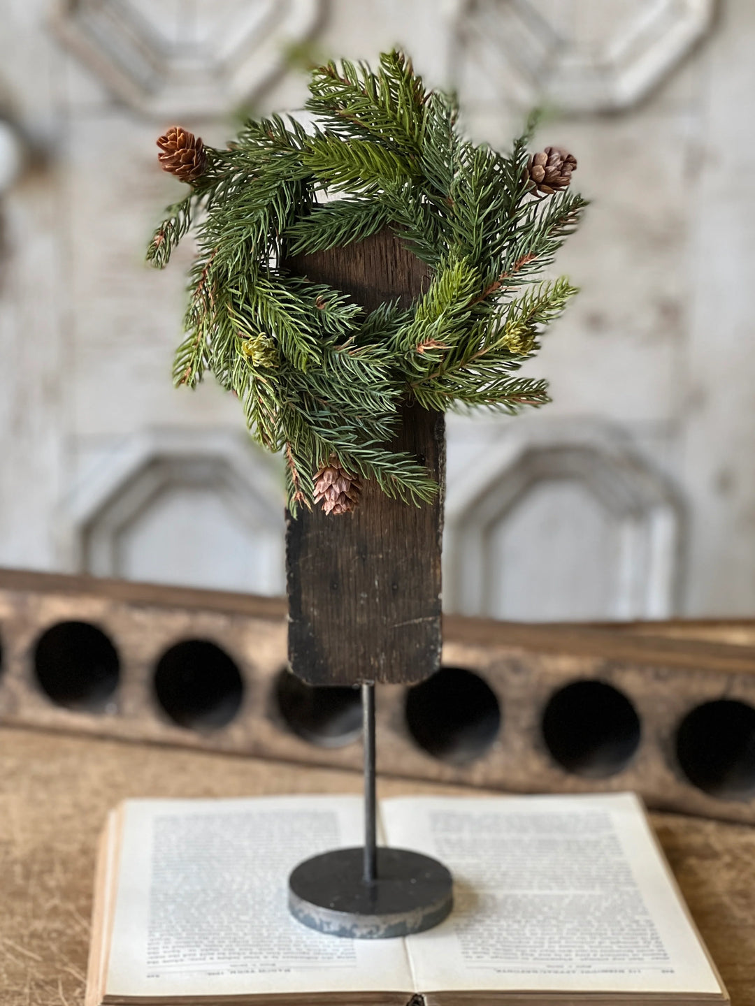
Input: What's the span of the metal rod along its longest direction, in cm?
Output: 10.3
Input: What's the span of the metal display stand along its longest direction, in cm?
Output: 13.1
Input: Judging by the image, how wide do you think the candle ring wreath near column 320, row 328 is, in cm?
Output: 21.0
